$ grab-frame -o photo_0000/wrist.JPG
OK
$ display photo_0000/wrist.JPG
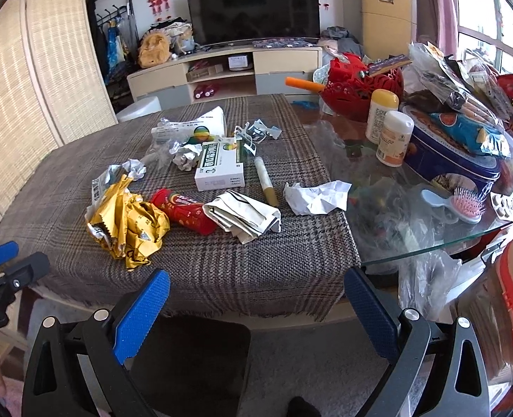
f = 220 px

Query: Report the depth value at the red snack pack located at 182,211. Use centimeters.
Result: The distance from the camera to the red snack pack located at 182,211 is 23.0 cm.
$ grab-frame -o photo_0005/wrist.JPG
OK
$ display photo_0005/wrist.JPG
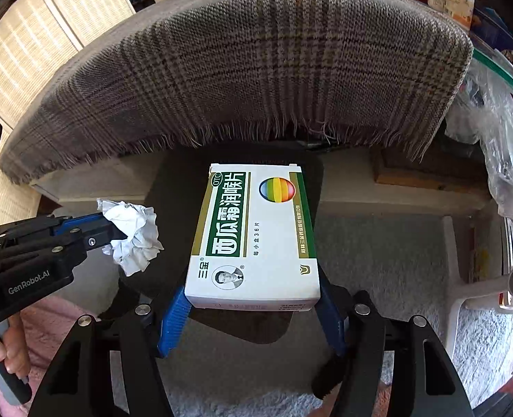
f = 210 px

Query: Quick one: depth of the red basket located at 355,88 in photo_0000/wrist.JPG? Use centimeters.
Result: The distance between the lens and the red basket located at 355,88 in photo_0000/wrist.JPG is 33.4 cm.
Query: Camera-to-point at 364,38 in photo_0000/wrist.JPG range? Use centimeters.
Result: Relative to the camera, the point at 364,38 in photo_0000/wrist.JPG sits at a depth of 118.3 cm.
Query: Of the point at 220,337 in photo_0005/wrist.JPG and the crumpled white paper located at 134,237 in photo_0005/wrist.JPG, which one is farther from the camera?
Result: Between the crumpled white paper located at 134,237 in photo_0005/wrist.JPG and the point at 220,337 in photo_0005/wrist.JPG, the more distant from the lens is the point at 220,337 in photo_0005/wrist.JPG.
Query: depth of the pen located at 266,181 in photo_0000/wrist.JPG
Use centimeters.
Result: The image puts the pen located at 266,181 in photo_0000/wrist.JPG at a depth of 27.5 cm.
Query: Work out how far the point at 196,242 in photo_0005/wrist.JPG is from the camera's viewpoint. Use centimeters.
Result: The estimated depth of the point at 196,242 in photo_0005/wrist.JPG from the camera is 10.6 cm.
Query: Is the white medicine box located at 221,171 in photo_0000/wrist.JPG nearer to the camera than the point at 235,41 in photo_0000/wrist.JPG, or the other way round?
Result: From the camera's viewpoint, the closer of the point at 235,41 in photo_0000/wrist.JPG and the white medicine box located at 221,171 in photo_0000/wrist.JPG is the white medicine box located at 221,171 in photo_0000/wrist.JPG.
